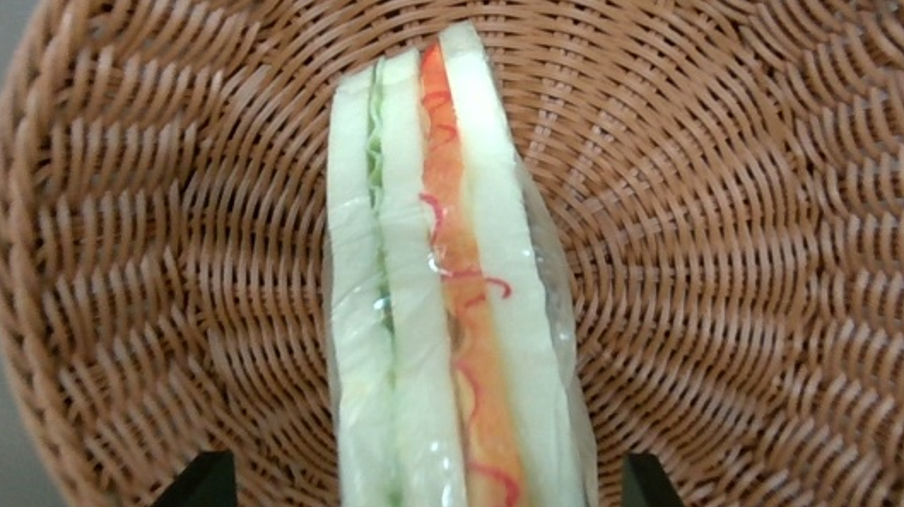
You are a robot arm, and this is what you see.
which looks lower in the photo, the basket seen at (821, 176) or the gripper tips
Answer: the gripper tips
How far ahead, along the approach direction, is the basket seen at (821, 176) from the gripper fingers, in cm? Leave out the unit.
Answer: 6.2
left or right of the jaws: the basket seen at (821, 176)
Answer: right
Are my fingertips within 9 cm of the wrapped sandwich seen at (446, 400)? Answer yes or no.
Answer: yes
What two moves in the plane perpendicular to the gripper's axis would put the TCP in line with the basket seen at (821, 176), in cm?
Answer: 12.2 to the right, then 6.8 up
